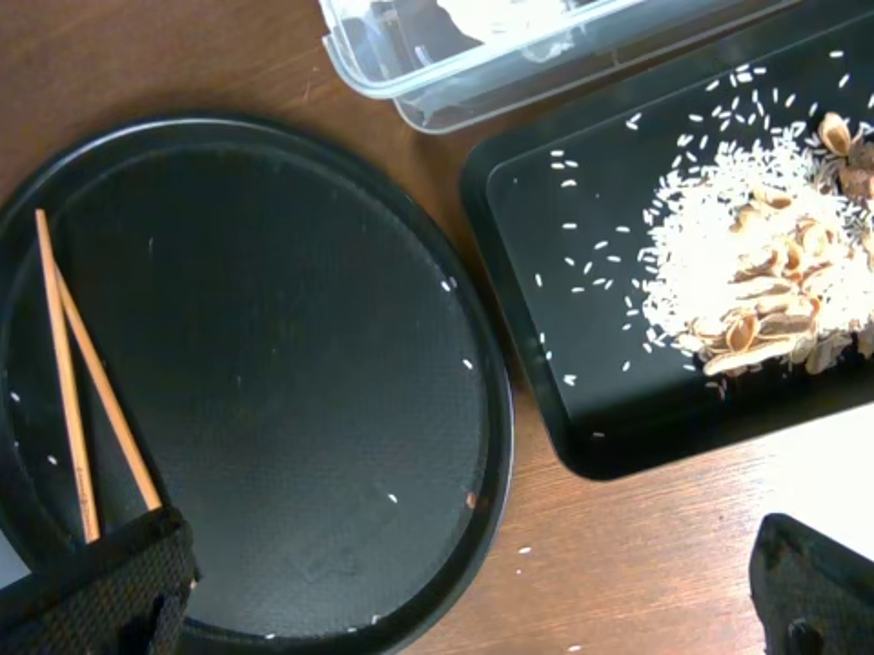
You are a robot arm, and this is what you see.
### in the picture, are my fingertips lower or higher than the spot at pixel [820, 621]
higher

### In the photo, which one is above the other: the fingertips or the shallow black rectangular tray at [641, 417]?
the shallow black rectangular tray at [641, 417]

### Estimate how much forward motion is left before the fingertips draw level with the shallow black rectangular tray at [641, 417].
214 mm

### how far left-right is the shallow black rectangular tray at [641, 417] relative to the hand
97 mm to the right

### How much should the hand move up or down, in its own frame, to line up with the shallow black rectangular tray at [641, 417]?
116 mm down

